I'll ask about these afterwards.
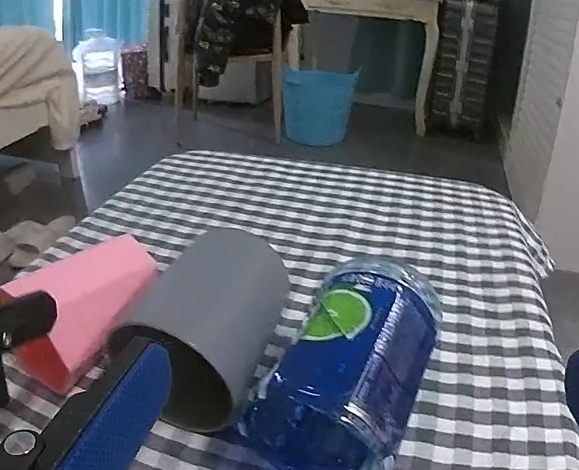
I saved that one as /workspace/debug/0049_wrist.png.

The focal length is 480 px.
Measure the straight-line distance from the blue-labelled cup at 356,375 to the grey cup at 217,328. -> My estimate is 6.6 cm.
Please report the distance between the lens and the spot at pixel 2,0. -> 257.5 cm from the camera.
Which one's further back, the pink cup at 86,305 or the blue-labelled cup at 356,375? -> My answer is the pink cup.
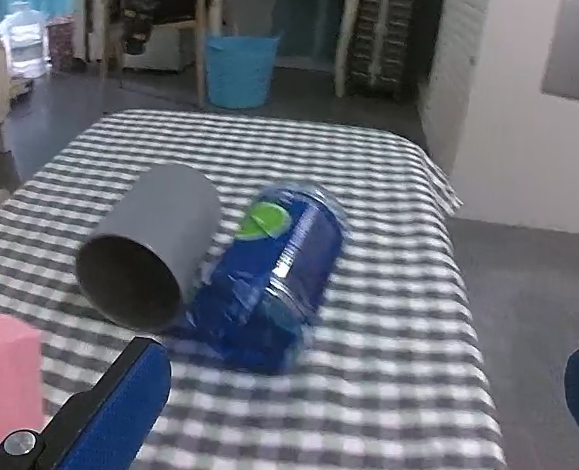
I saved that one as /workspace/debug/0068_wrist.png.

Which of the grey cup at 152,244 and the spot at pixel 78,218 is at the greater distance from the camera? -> It would be the spot at pixel 78,218.
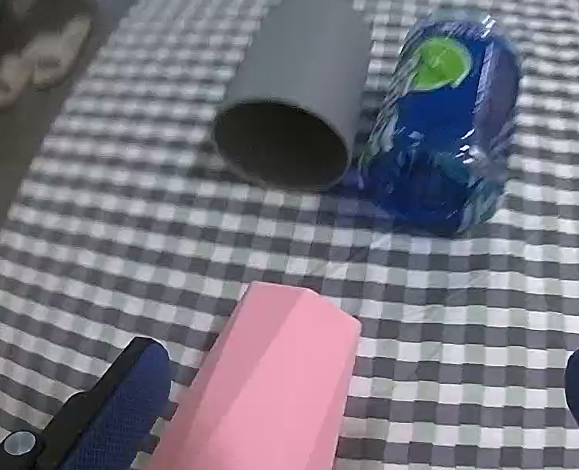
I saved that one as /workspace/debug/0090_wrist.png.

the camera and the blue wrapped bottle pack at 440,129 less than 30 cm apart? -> Yes.
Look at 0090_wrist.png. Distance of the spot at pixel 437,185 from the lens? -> Looks like 20.0 cm.
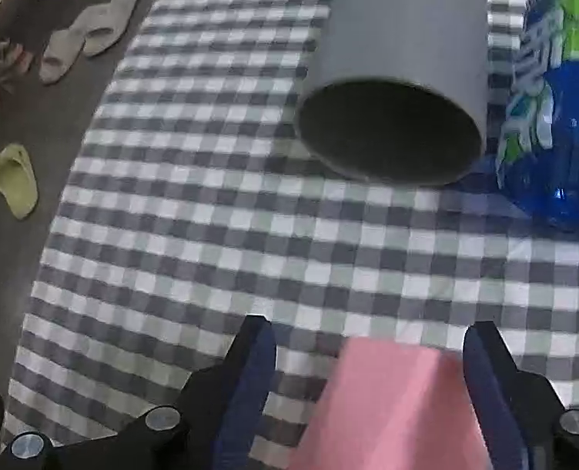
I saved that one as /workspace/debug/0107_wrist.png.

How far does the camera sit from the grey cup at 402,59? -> Around 14.0 cm.
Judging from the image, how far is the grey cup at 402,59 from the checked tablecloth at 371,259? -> That's roughly 8.3 cm.
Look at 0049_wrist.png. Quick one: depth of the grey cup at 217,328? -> Roughly 21.1 cm from the viewpoint.
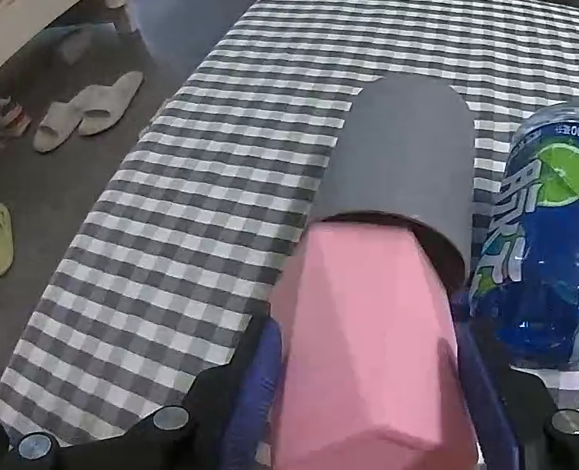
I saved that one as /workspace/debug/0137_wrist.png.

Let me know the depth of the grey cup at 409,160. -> Roughly 18.3 cm.
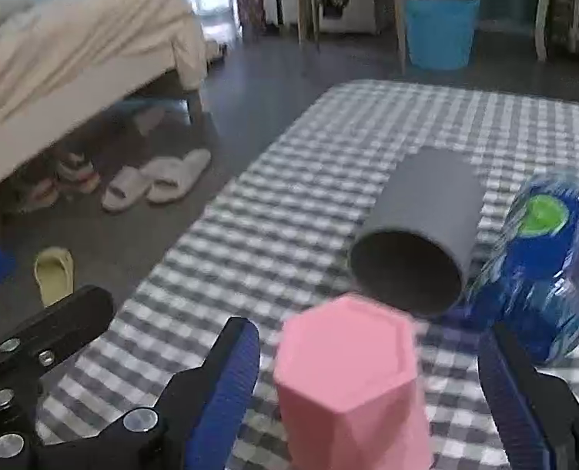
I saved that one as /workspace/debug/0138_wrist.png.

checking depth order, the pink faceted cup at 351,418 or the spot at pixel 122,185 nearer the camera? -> It's the pink faceted cup at 351,418.
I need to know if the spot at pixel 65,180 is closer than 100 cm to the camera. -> No.
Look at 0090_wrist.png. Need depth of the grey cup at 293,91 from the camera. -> 20.4 cm from the camera.
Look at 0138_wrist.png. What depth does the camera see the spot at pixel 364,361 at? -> Depth: 15.7 cm.
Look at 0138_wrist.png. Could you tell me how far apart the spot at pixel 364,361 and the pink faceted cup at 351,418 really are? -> They're about 2.1 cm apart.
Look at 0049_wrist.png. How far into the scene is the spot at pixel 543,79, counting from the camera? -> Somewhere near 131.2 cm.
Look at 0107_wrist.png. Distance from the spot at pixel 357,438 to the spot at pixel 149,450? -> Around 5.9 cm.
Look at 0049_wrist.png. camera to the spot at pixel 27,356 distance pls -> It's 24.4 cm away.
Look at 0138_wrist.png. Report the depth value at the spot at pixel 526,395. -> Estimated at 8.0 cm.
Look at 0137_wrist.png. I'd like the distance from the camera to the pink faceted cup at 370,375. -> I'd say 10.8 cm.
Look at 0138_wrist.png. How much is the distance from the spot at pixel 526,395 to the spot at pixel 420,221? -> Estimated: 17.7 cm.
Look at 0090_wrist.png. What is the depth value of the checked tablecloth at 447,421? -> The depth is 18.8 cm.
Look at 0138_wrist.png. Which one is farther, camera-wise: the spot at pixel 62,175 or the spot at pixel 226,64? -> The farther one is the spot at pixel 226,64.
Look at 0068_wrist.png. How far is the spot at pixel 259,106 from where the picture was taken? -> Around 216.9 cm.
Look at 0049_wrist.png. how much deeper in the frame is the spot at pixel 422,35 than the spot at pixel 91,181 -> That's about 62.1 cm.
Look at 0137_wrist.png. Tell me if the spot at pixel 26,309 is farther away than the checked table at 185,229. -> Yes.
